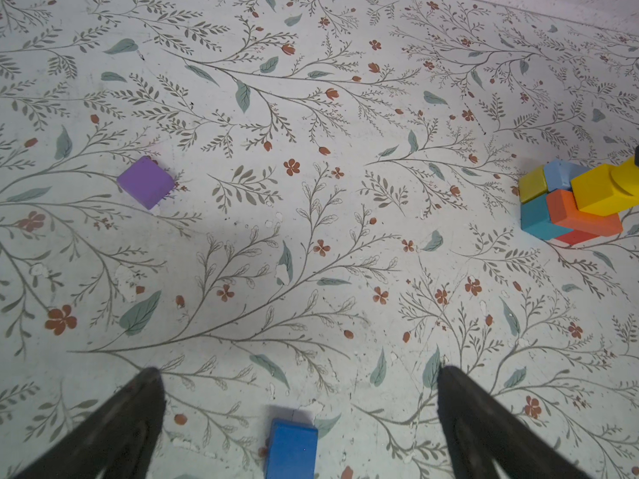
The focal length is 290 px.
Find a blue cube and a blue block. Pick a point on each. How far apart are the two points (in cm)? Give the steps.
Blue cube: pixel (562, 171), depth ≈ 28.2 cm
Blue block: pixel (292, 452), depth ≈ 18.2 cm
Difference in the image plane ≈ 31.6 cm
Depth difference = 28.2 − 18.2 = 10.0 cm
Distance = √(difference in the image plane² + depth difference²) = √(31.6² + 10.0²) = 33.1 cm
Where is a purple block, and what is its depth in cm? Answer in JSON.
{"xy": [145, 182], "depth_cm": 23.1}
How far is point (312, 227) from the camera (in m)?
0.26
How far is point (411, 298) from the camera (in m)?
0.25
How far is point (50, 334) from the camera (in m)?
0.20
